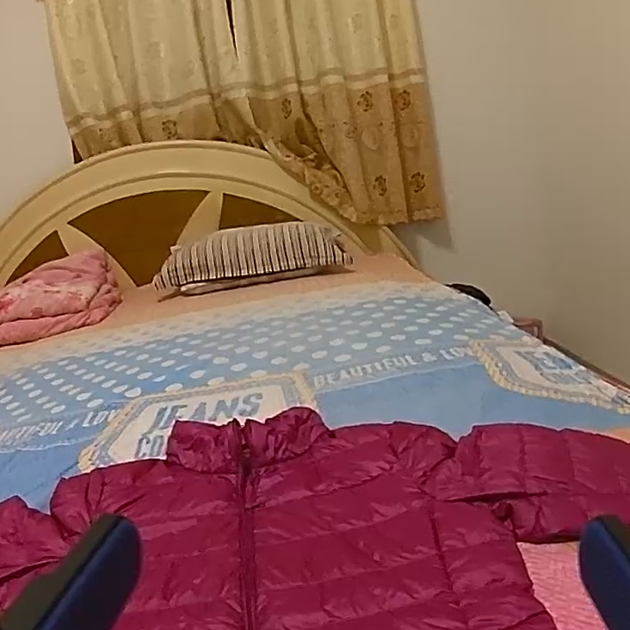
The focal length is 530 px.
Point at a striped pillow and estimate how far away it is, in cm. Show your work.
Location: (253, 255)
Edges: (159, 270), (340, 241)
Span in pixels = √((340 - 159)² + (270 - 241)²) = 183 px
Physical span ≈ 59.1 cm
Depth = focal length × physical span / span in pixels = 530 × 59.1 / 183 = 171.2 cm
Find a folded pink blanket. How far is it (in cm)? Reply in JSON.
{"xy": [44, 297], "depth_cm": 143.2}
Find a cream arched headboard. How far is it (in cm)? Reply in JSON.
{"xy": [131, 168], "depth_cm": 175.4}
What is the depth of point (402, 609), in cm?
32.7
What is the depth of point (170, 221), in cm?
184.8
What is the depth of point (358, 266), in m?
1.766
